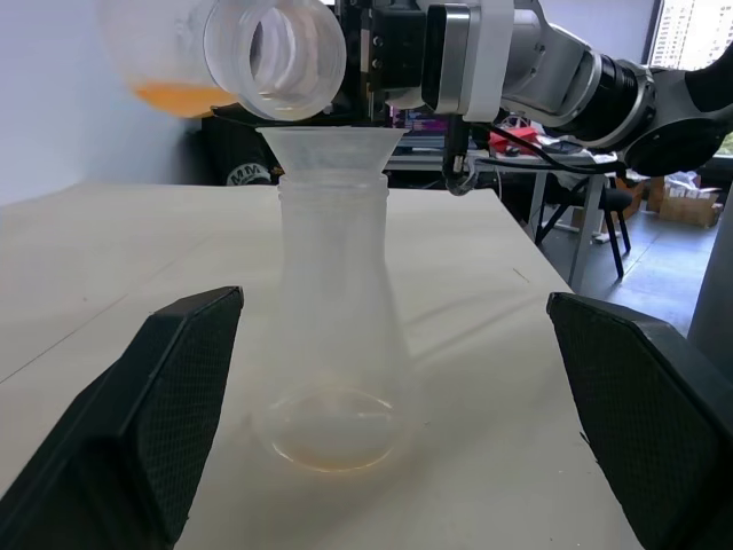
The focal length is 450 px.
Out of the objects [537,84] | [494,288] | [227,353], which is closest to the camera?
[227,353]

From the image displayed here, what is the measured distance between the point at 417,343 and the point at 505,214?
1.254 ft

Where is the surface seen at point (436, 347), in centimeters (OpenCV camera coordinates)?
(4.8, 4.9, 30.6)

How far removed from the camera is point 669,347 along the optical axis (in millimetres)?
68

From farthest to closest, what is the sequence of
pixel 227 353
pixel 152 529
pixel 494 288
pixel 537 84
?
1. pixel 494 288
2. pixel 537 84
3. pixel 227 353
4. pixel 152 529

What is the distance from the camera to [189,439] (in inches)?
2.77

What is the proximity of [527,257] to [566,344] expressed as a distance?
40.7 cm

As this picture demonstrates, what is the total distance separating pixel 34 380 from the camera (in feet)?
0.889

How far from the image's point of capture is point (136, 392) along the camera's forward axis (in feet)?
0.196

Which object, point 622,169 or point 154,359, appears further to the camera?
point 622,169

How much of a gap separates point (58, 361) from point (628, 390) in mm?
329

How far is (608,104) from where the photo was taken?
11.13 inches

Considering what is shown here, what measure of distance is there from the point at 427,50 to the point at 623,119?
0.545 feet

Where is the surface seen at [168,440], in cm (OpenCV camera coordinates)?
(-2.8, 2.4, 6.5)

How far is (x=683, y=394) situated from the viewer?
0.061m

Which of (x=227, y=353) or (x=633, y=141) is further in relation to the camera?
(x=633, y=141)

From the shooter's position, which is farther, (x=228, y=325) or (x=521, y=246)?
(x=521, y=246)

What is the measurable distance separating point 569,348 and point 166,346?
7.5cm

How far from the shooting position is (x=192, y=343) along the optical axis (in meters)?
0.072

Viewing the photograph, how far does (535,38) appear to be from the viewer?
0.240 meters

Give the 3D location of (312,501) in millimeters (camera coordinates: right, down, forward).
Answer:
(-23, 96, 190)

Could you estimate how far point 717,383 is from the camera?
6.2cm

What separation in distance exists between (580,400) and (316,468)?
0.149 m
